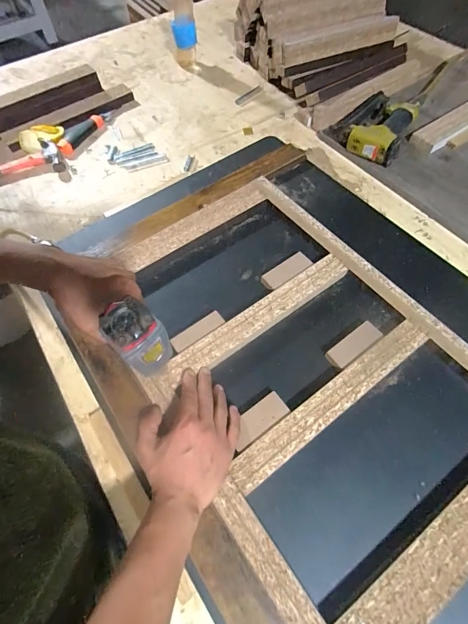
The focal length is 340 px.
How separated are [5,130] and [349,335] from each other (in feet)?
2.749

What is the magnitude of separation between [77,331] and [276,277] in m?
0.299

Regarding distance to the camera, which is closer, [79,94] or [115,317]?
[115,317]

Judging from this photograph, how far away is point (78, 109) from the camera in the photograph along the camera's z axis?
2.522 feet

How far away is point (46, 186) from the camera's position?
2.214 feet

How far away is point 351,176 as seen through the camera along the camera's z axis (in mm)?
673

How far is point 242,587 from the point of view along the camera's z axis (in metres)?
0.344

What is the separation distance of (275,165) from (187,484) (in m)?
0.566

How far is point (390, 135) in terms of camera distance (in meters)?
0.637

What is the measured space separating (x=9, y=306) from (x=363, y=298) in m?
1.345

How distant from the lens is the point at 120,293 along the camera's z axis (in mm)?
343

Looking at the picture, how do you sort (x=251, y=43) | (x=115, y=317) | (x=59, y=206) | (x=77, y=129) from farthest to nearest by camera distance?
1. (x=251, y=43)
2. (x=77, y=129)
3. (x=59, y=206)
4. (x=115, y=317)

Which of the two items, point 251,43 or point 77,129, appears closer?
point 77,129

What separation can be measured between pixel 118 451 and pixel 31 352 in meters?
1.188

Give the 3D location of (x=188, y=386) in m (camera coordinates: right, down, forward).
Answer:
(-0.056, 0.092, 0.423)

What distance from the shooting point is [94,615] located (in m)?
0.261

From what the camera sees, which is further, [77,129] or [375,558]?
[77,129]

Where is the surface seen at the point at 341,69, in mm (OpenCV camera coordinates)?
(264, -594, 814)

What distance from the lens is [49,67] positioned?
914 mm

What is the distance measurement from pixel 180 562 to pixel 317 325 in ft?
1.054

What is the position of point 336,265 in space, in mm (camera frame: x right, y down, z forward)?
(158, -73, 525)

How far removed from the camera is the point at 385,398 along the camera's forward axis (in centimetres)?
44.7

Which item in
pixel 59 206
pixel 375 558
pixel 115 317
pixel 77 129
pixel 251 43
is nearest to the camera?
pixel 115 317
